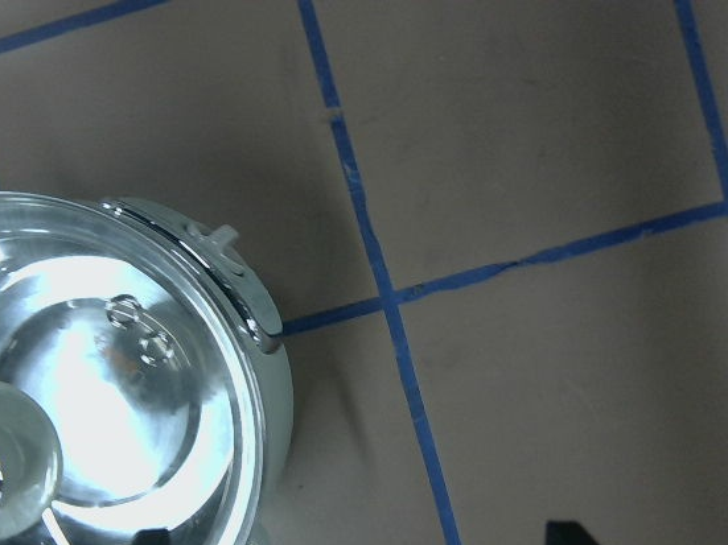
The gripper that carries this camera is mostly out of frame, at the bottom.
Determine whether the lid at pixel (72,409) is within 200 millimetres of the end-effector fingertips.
no
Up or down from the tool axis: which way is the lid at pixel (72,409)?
down
